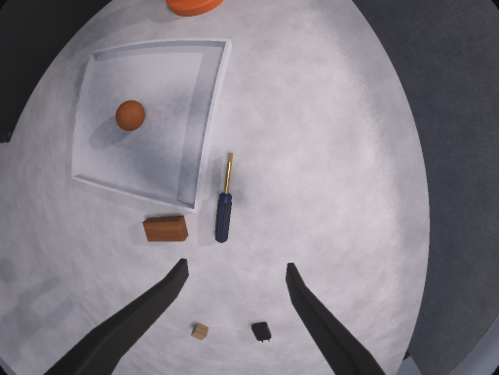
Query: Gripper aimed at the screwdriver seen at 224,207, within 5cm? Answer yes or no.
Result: Yes
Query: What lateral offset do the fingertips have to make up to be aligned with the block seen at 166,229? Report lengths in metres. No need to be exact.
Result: Left: 0.10m
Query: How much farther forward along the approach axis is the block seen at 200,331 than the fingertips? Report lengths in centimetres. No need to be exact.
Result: 12cm
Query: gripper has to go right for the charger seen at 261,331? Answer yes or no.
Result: Yes
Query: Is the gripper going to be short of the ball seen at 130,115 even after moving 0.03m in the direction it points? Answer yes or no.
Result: Yes
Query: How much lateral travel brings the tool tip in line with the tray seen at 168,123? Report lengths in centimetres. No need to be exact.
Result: Left: 10cm
